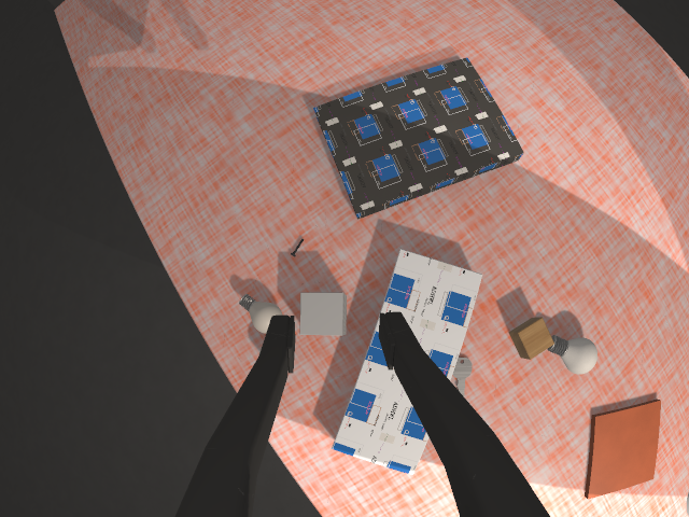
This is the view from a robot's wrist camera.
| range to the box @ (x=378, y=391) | 0.34 m |
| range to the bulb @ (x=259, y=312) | 0.37 m |
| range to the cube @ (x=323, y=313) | 0.35 m |
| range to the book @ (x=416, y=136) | 0.39 m |
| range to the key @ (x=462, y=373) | 0.36 m |
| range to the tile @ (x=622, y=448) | 0.32 m |
